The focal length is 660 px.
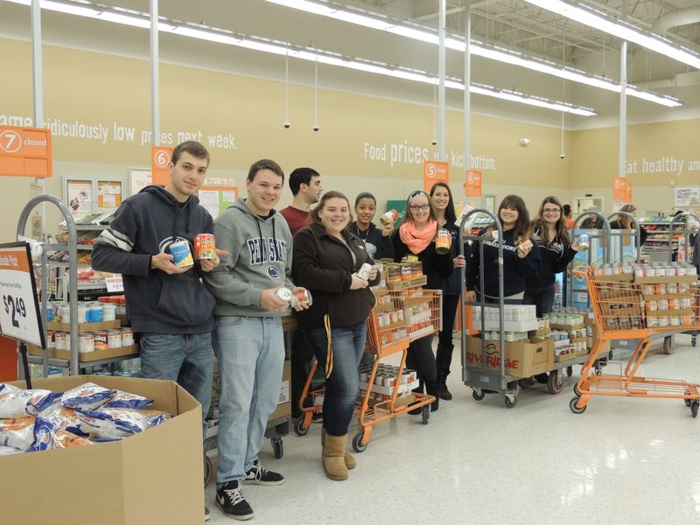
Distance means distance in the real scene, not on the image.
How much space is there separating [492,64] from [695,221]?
9.60 m

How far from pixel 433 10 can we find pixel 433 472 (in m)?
11.5

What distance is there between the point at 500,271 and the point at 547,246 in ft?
2.70

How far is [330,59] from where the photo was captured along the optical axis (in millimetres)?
10961

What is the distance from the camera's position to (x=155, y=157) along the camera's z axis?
606 cm

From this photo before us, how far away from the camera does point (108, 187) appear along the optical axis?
992 centimetres

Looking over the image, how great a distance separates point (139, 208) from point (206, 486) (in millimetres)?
1611

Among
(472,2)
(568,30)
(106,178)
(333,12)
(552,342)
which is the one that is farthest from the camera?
(568,30)

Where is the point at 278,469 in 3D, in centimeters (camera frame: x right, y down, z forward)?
(-42, 122, 388)

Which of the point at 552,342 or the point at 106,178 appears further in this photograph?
the point at 106,178

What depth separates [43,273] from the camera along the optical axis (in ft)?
10.4

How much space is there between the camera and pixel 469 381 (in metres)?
5.36

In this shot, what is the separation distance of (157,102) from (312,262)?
11.2 feet

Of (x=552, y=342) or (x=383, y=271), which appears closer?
(x=383, y=271)

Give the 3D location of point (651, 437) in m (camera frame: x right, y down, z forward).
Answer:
(2.04, 1.19, 4.46)

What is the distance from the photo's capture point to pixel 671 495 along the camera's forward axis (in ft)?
11.5

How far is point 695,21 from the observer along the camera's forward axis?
13.3m

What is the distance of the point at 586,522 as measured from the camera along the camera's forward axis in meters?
3.17

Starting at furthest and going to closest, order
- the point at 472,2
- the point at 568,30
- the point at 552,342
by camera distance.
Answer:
the point at 568,30, the point at 472,2, the point at 552,342

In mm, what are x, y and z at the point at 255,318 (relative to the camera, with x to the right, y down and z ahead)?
(-459, 275, 3211)

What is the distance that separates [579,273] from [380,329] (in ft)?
6.94

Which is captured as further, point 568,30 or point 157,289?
point 568,30

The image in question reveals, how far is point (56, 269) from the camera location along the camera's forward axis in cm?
527
